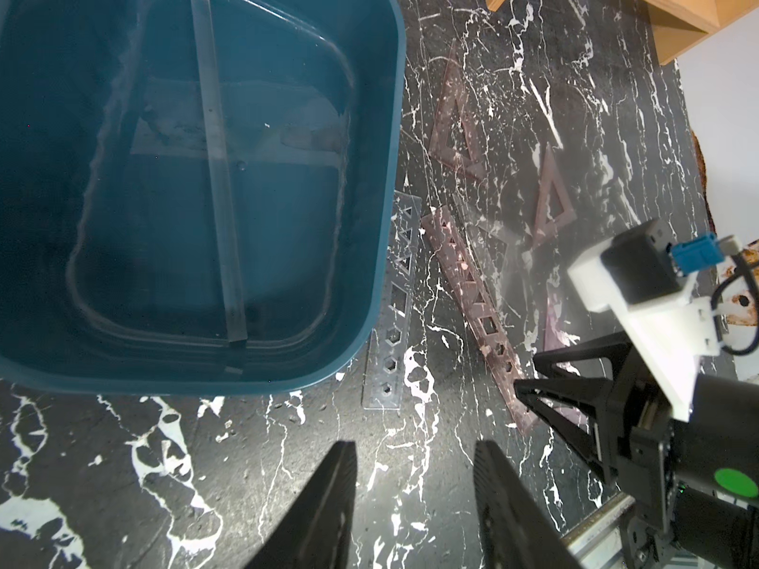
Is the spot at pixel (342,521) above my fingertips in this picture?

no

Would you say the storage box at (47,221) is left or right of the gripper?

left

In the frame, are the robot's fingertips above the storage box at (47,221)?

no

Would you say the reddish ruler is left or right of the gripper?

right

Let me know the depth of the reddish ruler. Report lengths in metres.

0.283

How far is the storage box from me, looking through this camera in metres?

0.156

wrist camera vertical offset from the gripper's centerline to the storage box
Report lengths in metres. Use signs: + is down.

-0.041

